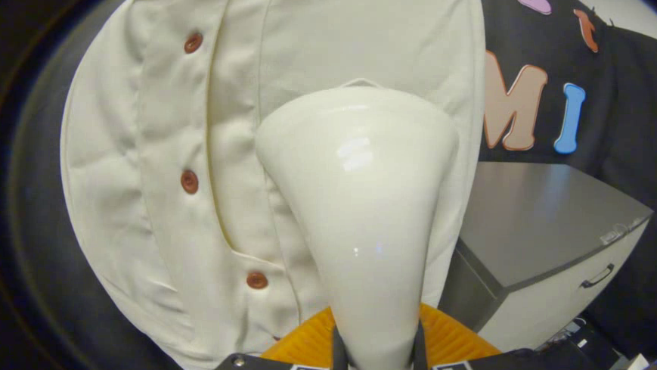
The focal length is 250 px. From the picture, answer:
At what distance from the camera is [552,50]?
0.402m

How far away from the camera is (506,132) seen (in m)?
0.529

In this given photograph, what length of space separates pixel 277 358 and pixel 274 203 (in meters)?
0.097

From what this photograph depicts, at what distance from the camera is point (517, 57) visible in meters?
0.428

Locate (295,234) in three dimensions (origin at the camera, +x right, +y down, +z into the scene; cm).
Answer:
(-2.1, 3.5, 15.1)

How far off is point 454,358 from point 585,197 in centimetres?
44.6

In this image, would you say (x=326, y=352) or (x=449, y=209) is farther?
(x=449, y=209)

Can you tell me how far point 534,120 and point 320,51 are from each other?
0.723m

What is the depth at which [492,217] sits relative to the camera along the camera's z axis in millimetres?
225

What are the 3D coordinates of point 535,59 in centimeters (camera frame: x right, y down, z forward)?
(54.6, -44.0, 42.4)

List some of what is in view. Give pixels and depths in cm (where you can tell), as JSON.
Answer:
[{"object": "steamer", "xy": [361, 223]}, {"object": "shirt", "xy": [210, 147], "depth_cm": 13.6}, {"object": "cabinet", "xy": [550, 238], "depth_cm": 17.1}]

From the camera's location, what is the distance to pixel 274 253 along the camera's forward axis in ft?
0.503

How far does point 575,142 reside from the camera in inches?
21.63

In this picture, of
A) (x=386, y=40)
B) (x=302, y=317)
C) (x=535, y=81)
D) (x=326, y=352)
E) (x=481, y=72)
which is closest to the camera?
(x=326, y=352)

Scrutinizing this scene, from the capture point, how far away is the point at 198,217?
144 mm

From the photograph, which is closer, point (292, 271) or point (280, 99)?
point (280, 99)

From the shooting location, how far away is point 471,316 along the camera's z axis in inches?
6.47

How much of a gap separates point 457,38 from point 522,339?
46.0 centimetres
